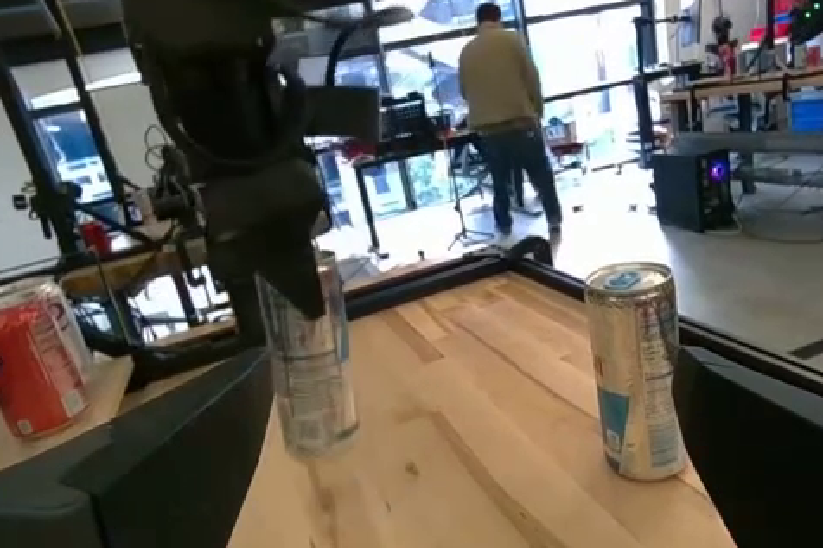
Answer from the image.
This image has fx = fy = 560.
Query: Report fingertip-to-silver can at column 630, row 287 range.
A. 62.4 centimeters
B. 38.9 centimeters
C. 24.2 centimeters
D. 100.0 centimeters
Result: C. 24.2 centimeters
